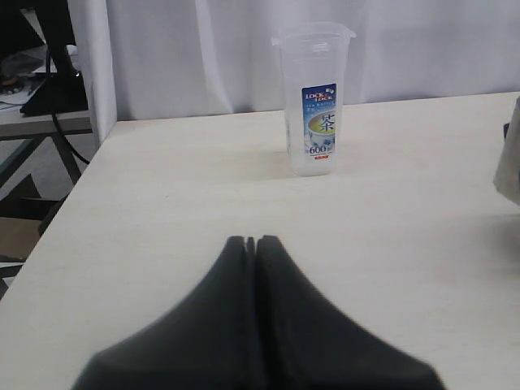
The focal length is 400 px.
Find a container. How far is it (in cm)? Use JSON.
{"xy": [313, 48], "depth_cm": 41.5}
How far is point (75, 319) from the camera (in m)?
0.343
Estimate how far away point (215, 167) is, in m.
0.536
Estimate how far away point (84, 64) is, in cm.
61.2
